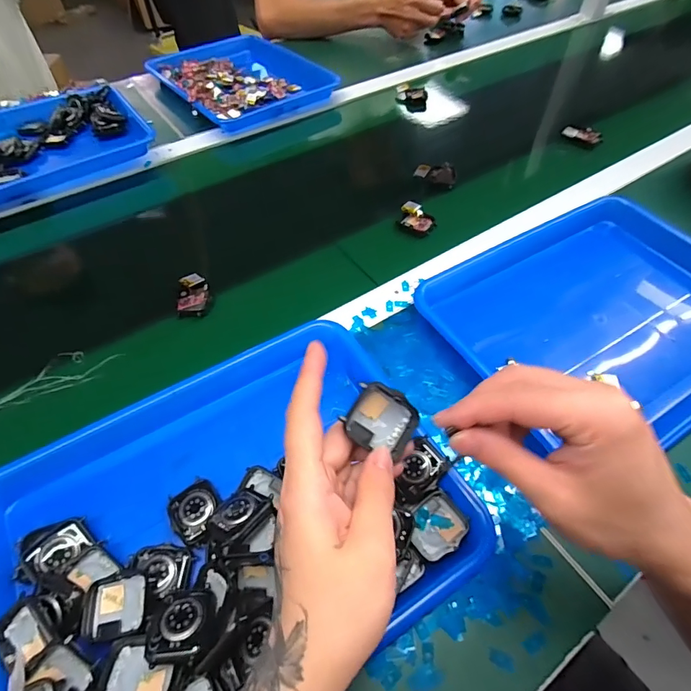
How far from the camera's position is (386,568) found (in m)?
0.193

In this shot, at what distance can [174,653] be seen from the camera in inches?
9.78

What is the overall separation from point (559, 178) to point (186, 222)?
791mm

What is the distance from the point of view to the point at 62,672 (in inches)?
9.89

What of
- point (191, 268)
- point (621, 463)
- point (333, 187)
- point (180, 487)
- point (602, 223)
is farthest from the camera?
point (333, 187)

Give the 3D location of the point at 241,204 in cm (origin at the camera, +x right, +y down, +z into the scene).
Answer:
(-25.6, -34.7, 102.2)

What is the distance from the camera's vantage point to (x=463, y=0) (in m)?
0.844

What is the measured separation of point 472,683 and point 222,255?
968mm

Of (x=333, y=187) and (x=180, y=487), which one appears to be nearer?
(x=180, y=487)

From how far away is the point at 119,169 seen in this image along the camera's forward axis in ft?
2.002

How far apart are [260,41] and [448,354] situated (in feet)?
2.670

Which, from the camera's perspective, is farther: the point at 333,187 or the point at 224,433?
the point at 333,187

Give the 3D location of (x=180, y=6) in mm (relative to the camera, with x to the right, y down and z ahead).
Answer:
(-590, -1210, 1482)

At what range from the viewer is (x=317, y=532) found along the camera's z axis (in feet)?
0.635

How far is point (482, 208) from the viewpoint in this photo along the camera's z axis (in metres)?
0.619

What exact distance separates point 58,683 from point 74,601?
0.042 m

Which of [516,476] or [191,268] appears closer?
[516,476]

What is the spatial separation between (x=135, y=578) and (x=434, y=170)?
581 millimetres

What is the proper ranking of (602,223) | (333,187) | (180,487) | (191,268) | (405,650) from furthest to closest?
(333,187) > (191,268) > (602,223) > (180,487) > (405,650)

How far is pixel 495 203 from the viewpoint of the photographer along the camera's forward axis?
2.022ft

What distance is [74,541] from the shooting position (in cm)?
30.1

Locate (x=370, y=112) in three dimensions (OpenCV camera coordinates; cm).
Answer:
(7.4, -70.8, 126.1)

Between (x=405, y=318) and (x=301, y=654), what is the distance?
32.3cm
